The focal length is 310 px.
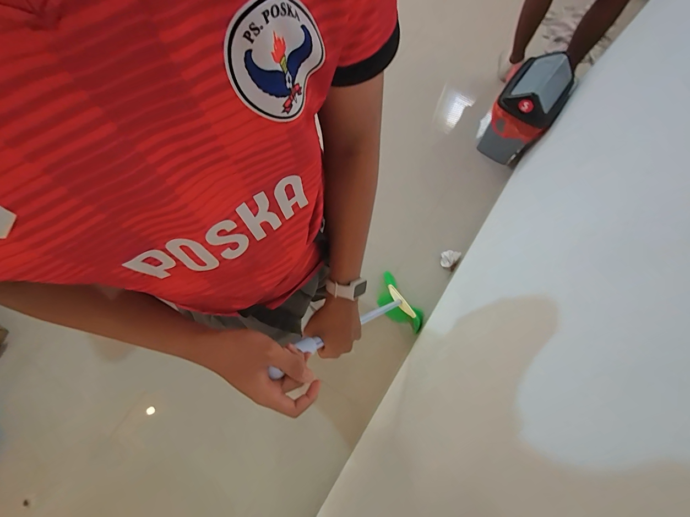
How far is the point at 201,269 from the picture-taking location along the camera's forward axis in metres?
0.298

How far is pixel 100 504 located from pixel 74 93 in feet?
5.557

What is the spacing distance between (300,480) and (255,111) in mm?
1330

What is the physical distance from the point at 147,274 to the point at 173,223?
0.264 feet

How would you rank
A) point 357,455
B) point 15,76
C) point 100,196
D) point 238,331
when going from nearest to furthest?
point 15,76, point 100,196, point 238,331, point 357,455

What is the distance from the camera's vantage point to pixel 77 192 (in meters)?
0.184

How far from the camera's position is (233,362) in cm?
35.4

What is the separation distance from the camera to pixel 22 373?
1363mm

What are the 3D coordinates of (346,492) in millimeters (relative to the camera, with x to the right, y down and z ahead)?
(2, 787, 1056)

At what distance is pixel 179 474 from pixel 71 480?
1.284 ft

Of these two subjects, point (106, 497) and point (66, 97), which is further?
point (106, 497)

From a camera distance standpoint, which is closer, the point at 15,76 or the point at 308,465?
the point at 15,76

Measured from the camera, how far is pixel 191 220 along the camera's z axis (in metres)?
0.241

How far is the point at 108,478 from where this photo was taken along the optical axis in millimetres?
1272

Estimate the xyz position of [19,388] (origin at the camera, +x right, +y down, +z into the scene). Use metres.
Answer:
(-1.380, 0.551, 1.328)

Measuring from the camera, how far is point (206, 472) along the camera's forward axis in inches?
51.98

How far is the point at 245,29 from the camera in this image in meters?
0.169

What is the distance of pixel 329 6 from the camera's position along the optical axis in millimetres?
195

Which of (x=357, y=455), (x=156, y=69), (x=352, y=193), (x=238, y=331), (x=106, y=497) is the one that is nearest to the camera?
(x=156, y=69)

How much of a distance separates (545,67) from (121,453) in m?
2.275

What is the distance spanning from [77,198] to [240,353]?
0.735ft

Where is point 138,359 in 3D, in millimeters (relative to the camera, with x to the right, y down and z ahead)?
(-1006, 491, 1527)

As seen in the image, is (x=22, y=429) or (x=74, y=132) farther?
(x=22, y=429)
